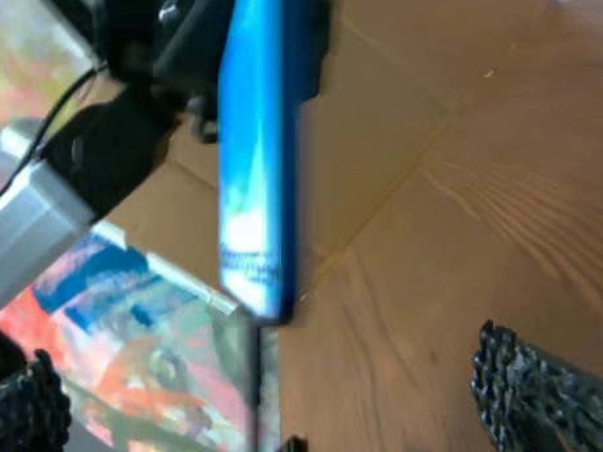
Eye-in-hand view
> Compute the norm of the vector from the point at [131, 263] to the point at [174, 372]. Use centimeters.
Just about 30.4 centimeters.
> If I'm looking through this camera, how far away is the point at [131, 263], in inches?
About 36.0 inches from the camera.
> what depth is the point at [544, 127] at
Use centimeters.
Estimated at 57.8 centimeters.
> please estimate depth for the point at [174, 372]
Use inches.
Roughly 39.9 inches from the viewpoint.
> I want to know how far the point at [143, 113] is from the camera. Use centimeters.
24.7 centimeters, roughly.
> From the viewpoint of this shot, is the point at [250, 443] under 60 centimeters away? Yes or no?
no
